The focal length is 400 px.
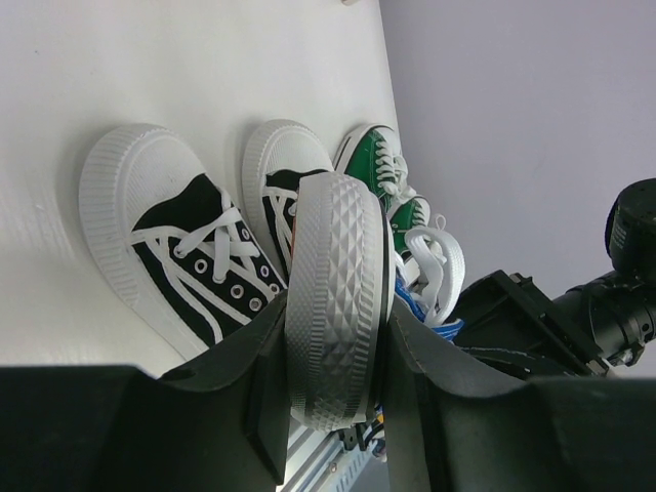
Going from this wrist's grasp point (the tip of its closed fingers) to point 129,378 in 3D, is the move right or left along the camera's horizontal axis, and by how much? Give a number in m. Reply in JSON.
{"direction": "left", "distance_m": 0.022}

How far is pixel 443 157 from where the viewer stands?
73.3 centimetres

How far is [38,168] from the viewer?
23.1cm

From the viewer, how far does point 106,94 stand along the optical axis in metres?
0.267

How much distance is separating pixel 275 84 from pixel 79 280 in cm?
27.6

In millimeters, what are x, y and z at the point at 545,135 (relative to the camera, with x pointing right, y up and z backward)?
(344, 179, -643)

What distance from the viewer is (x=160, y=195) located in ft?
0.828

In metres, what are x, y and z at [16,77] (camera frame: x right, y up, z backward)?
(-0.180, 0.096, -0.225)

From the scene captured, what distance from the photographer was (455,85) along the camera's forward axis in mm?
690

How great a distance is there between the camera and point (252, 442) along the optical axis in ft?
0.259

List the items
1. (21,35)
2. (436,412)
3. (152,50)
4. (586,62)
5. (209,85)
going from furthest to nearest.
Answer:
(586,62)
(209,85)
(152,50)
(21,35)
(436,412)

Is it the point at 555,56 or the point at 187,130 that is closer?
the point at 187,130

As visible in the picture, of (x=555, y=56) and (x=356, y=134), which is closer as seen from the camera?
(x=356, y=134)

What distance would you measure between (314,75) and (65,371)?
501 millimetres

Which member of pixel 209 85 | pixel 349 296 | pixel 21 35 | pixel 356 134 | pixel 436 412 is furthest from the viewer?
pixel 356 134

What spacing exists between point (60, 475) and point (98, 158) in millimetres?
251

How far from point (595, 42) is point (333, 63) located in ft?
1.285

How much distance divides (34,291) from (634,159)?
734mm

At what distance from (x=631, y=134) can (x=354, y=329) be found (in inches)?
26.35

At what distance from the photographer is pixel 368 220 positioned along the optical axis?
0.387 feet

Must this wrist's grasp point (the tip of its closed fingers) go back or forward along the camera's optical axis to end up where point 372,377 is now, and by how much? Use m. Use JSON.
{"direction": "back", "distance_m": 0.032}

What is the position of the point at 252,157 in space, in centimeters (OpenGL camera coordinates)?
(-7.1, 7.9, -35.4)

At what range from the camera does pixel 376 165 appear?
515mm

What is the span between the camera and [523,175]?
0.675 metres

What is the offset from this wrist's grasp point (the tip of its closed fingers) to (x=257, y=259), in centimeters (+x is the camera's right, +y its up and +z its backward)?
(-5.5, 1.0, -13.8)

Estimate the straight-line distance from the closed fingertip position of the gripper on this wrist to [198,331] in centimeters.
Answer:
15.7
